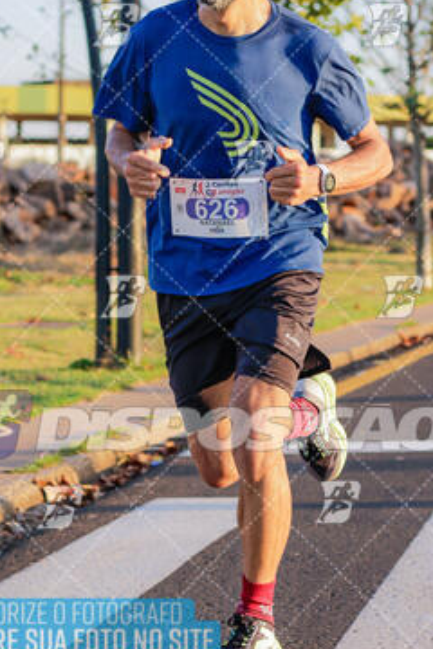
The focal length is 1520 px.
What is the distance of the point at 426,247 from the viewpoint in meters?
23.0

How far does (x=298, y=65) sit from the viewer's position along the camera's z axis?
182 inches

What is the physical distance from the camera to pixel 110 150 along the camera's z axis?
4990 millimetres

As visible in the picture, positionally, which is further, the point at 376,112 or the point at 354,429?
the point at 376,112

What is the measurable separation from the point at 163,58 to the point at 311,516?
116 inches

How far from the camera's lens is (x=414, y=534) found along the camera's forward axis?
21.4 ft

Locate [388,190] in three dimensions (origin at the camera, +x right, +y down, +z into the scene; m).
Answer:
(4.02, -3.14, 35.54)

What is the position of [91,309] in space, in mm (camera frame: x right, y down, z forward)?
(-1517, -186, 18486)

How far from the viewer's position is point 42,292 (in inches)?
836

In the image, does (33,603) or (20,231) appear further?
(20,231)

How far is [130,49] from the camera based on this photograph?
15.8 ft

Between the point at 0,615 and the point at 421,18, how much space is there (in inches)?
722

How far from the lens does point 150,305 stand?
19020 mm

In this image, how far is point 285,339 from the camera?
4.61m

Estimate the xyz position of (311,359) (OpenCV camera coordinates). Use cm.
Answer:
(31, 12, 501)

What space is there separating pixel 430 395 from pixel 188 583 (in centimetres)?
587

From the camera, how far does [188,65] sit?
4619 mm

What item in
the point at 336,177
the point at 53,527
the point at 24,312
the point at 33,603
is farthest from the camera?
the point at 24,312

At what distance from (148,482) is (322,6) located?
7.62 metres

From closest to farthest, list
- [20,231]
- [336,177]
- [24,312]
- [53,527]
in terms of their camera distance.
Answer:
1. [336,177]
2. [53,527]
3. [24,312]
4. [20,231]

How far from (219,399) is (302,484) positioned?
126 inches

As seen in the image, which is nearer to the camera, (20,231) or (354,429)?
(354,429)

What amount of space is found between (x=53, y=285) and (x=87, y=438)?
13918 millimetres
